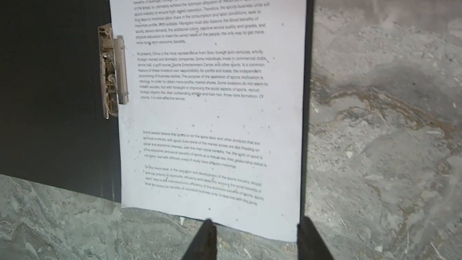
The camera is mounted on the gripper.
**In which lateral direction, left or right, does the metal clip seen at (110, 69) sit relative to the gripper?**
It's left for the metal clip seen at (110, 69).

